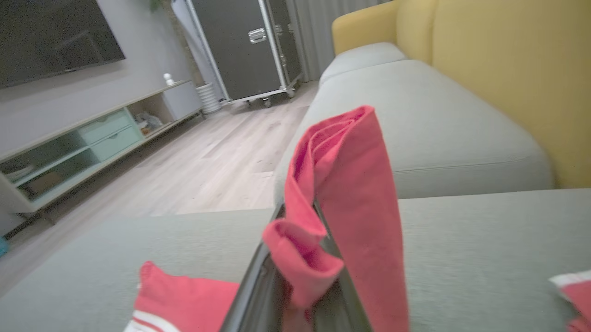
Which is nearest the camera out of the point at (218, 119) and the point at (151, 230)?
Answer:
point at (151, 230)
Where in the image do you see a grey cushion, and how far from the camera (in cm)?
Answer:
(461, 240), 23.8 cm
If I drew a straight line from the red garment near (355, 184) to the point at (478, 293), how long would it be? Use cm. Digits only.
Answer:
16.7
